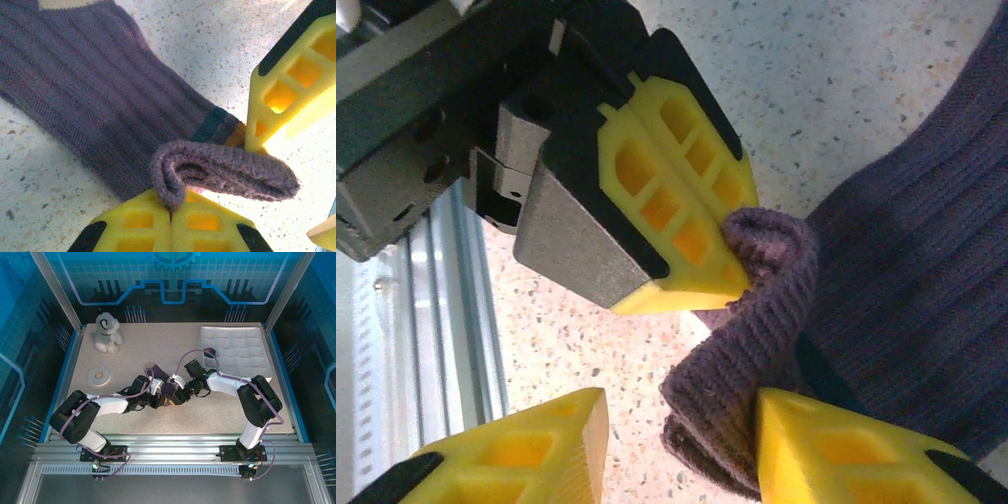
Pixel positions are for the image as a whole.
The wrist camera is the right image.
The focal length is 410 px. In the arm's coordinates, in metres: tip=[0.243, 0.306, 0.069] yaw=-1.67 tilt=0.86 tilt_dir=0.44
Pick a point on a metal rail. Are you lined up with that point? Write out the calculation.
Metal rail: at (436, 346)
Going straight down, the gripper lands at: (680, 408)
Offset right in the image ≈ -0.218 m
Offset up in the image ≈ 0.020 m
Image right, in the arm's axes = (cos(yaw), sin(yaw)) = (cos(-1.67), sin(-1.67)) = (-0.099, -0.995)
Image up, in the arm's axes = (-sin(yaw), cos(yaw)) = (0.995, -0.099)
Move = offset right * image right + offset up * image up = -0.218 * (-0.099, -0.995) + 0.020 * (0.995, -0.099) = (0.041, 0.215) m
Target = tip + move = (0.243, 0.306) + (0.041, 0.215) = (0.284, 0.521) m
Length of the move = sqrt(0.041^2 + 0.215^2) = 0.219 m
Lined up (within 0.02 m)? 0.219 >= 0.02, so no
